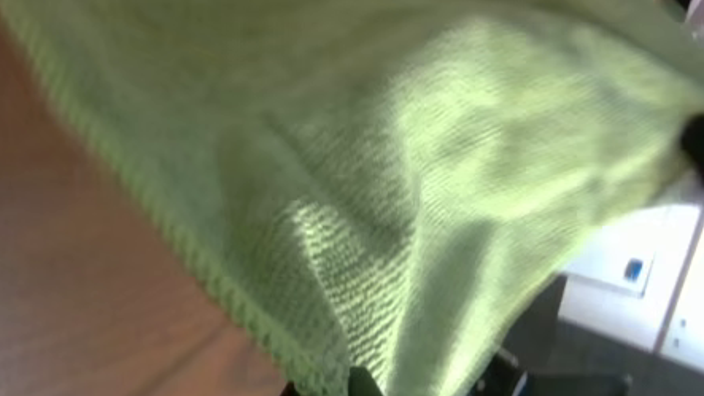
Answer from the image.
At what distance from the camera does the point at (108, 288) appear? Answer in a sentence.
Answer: The distance from the camera to the point at (108, 288) is 22.0 cm.
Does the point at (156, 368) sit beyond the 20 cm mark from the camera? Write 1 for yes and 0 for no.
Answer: 1
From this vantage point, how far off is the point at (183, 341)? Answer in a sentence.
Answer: From the lens, the point at (183, 341) is about 26.5 cm away.
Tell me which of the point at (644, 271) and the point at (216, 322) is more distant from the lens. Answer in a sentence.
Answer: From the camera's viewpoint, the farther of the point at (644, 271) and the point at (216, 322) is the point at (644, 271).
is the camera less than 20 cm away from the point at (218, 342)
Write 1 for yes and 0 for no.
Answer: 0
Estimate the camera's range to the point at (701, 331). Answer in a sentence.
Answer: The distance between the camera and the point at (701, 331) comes out to 322.9 cm.
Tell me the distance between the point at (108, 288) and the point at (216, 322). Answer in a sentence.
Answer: The estimated distance from the point at (216, 322) to the point at (108, 288) is 7.6 cm.
